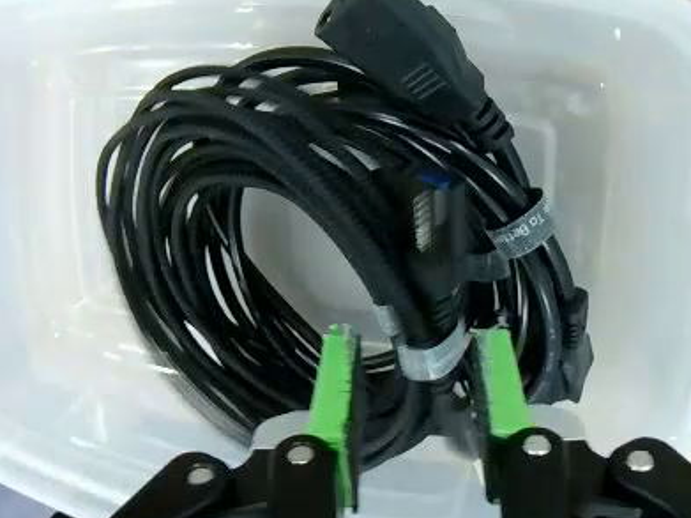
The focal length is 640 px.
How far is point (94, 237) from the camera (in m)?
0.32
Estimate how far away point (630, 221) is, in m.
0.27
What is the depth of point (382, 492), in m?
0.25
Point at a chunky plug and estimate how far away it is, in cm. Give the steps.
Pixel: (407, 57)
Opposite edges: (389, 93), (445, 20)
Size in the image = √((445 - 389)² + (93 - 20)²) = 92 px
Actual size ≈ 2.3 cm
Distance from the camera = focal length · actual size / size in the image = 640 · 2.3 / 92 = 16.0 cm
